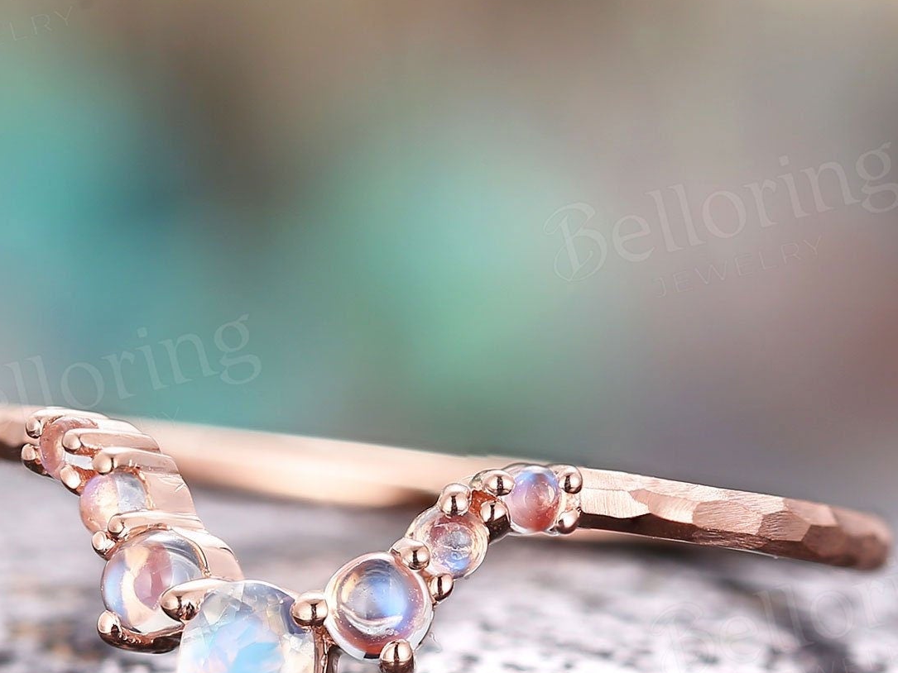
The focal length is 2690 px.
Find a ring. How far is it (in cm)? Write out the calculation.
Position in the image: (371, 594)
Edges: (103, 575), (886, 529)
Size in the image = √((886 - 103)² + (575 - 529)²) = 784 px
Real size ≈ 1.6 cm
Distance from the camera = focal length · real size / size in the image = 2690 · 1.6 / 784 = 5.5 cm
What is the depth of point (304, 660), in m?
0.052
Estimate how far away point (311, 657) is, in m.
0.052
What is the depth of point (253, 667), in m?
0.052
